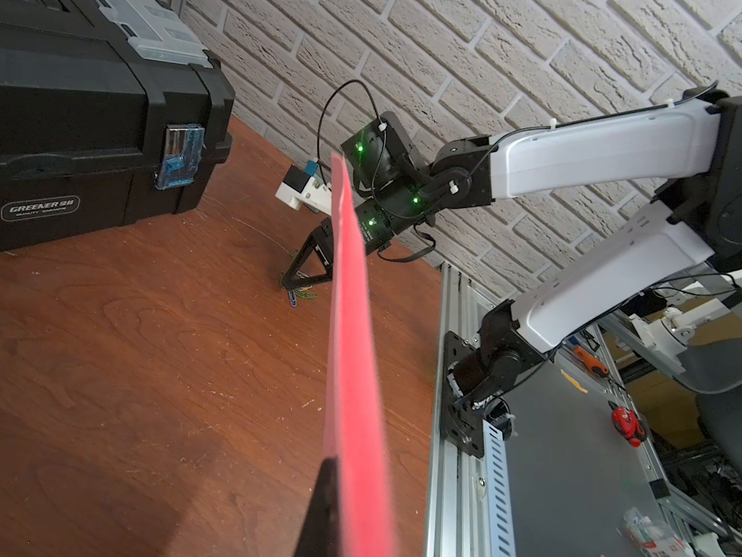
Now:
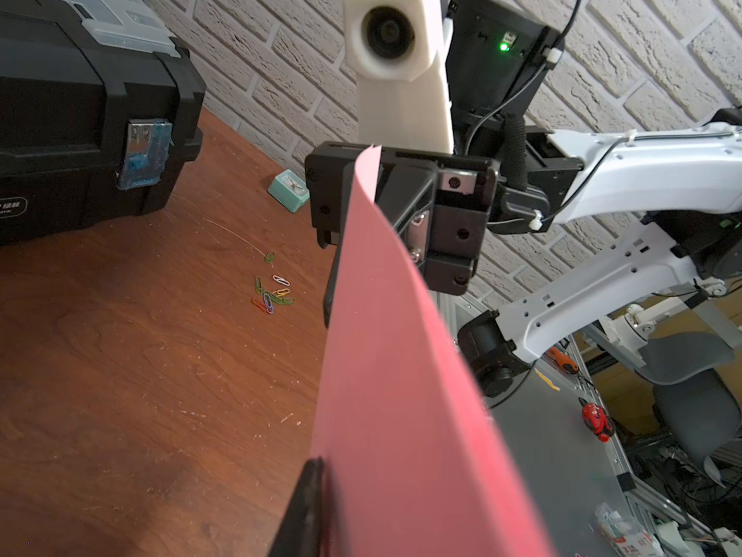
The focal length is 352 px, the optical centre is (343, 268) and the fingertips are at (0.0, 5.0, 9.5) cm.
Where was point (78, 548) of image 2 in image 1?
[121, 505]
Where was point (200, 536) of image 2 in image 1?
[227, 504]
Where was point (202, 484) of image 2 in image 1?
[230, 458]
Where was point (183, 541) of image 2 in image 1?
[212, 507]
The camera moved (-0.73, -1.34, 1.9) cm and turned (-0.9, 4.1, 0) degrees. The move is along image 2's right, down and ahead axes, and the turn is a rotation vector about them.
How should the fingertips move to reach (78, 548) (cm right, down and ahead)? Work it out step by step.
In image 1: (121, 505)
Lens distortion: small
With the camera's turn undone = (121, 505) rotated by (0.9, -4.1, 0) degrees = (87, 509)
Parallax in y = 509 - 548 = -39 px
Pixels from centre = 509 - 268 = 241 px
Depth = (focal length * move down - pixels from centre * move ahead) / parallax = (352 * (-1.34) - 241 * 1.9) / (-39) = (-471.68 - 457.9) / (-39) = -929.58 / (-39) = 23.8 cm
Right of the camera: about -18.0 cm
Down from the camera: about 17.8 cm
Offset = (right, down, depth) - fingertips = (-18.0, 17.8, 23.8) - (0.0, 5.0, 9.5) = (-18.0, 12.8, 14.3) cm
Is that point where the fingertips would close? no
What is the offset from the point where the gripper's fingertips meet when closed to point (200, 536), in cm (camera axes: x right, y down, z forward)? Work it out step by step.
In image 1: (227, 504)
Lens distortion: small
With the camera's turn undone = (227, 504) rotated by (0.9, -4.1, 0) degrees = (200, 502)
Parallax in y = 502 - 536 = -34 px
Pixels from centre = 502 - 268 = 234 px
Depth = (focal length * move down - pixels from centre * move ahead) / parallax = (352 * (-1.34) - 234 * 1.9) / (-34) = (-471.68 - 444.6) / (-34) = -916.28 / (-34) = 26.9 cm
Right of the camera: about -11.0 cm
Down from the camera: about 19.2 cm
Offset = (right, down, depth) - fingertips = (-11.0, 19.2, 26.9) - (0.0, 5.0, 9.5) = (-11.0, 14.2, 17.4) cm
Is that point where the fingertips would close? no
